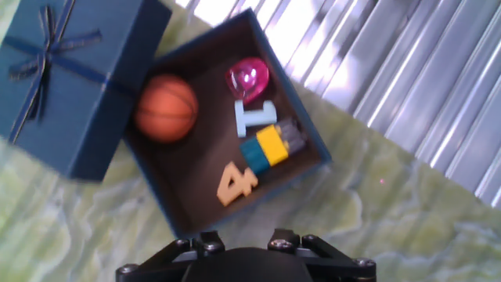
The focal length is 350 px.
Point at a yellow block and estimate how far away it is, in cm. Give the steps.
Pixel: (275, 152)
Edges: (264, 128), (280, 161)
Size in the image = √((280 − 264)² + (161 − 128)²) = 37 px
True size ≈ 3.5 cm
Distance from the camera = focal length × true size / size in the image = 350 × 3.5 / 37 = 33.1 cm
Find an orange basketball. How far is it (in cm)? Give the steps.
Pixel: (167, 106)
Edges: (155, 139), (180, 78)
Size in the image = √((180 − 155)² + (139 − 78)²) = 66 px
True size ≈ 5.9 cm
Distance from the camera = focal length × true size / size in the image = 350 × 5.9 / 66 = 31.3 cm
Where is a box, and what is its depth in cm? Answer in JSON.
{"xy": [183, 164], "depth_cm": 36.1}
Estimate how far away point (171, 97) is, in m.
0.308
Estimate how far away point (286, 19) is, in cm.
37.3
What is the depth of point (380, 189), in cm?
37.2
